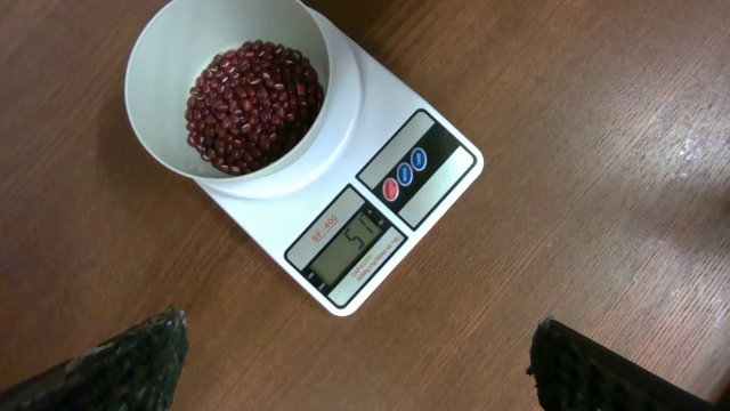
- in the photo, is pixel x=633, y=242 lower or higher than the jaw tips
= Higher
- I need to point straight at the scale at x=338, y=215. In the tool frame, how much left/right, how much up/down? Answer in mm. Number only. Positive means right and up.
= -18, -45
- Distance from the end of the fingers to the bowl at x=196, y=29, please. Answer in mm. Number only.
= 225
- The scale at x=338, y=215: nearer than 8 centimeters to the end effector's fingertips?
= No
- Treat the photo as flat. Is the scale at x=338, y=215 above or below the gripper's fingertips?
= Above
